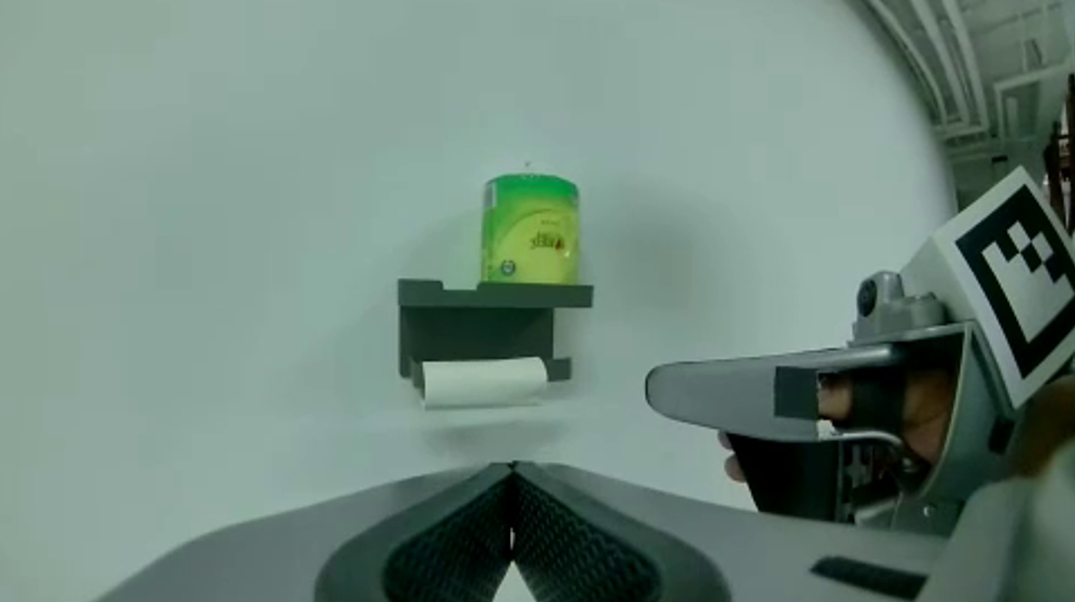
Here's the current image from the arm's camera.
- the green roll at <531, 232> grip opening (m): 0.086
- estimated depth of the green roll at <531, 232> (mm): 277
